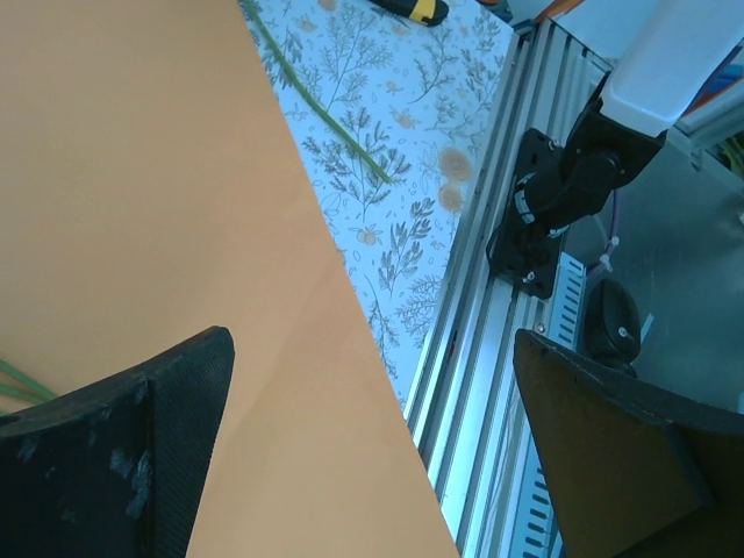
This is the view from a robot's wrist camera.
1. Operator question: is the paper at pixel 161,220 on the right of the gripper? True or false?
false
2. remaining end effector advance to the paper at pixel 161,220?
About 0.160 m.
